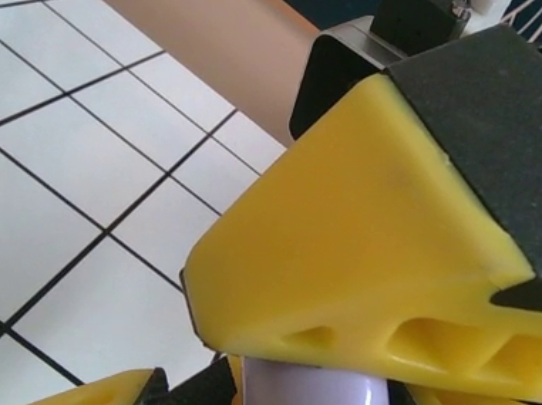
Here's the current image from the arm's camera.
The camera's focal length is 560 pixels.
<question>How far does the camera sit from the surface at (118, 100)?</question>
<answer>~475 mm</answer>
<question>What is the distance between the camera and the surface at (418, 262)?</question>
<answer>~61 mm</answer>
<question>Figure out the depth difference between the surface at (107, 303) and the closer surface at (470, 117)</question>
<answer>~244 mm</answer>
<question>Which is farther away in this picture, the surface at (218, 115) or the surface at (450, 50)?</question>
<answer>The surface at (218, 115)</answer>
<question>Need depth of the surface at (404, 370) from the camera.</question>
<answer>~73 mm</answer>
